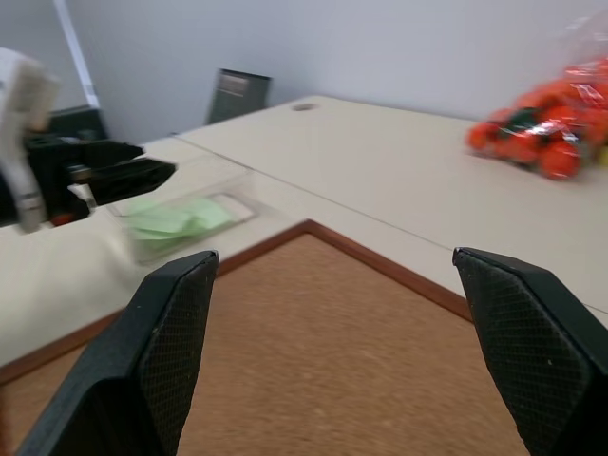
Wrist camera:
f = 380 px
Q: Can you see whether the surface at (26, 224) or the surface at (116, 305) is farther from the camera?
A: the surface at (116, 305)
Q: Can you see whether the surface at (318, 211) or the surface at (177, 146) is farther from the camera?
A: the surface at (177, 146)
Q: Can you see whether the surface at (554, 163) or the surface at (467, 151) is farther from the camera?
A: the surface at (467, 151)
